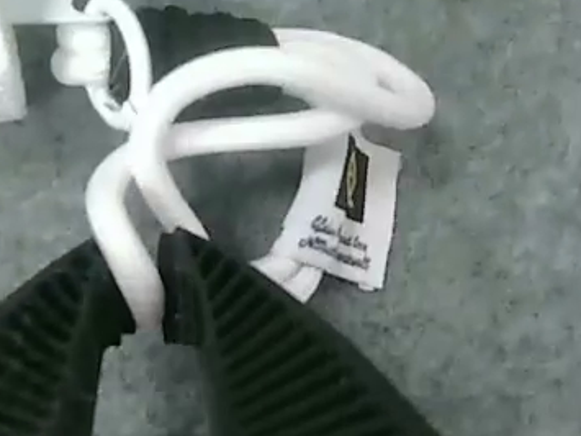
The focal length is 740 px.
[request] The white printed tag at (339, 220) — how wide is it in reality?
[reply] 0.8 in
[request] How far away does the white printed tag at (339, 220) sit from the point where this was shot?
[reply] 5.5 in
